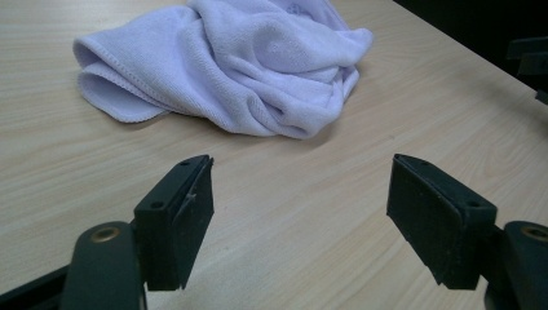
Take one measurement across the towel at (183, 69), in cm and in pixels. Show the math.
Real size ~ 24.7 cm
Opposite edges: (82, 69), (357, 69)
Size in pixels = 357 - 82 = 275 px
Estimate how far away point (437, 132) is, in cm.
29.6
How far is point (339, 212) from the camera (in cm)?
19.3
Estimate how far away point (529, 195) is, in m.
0.27
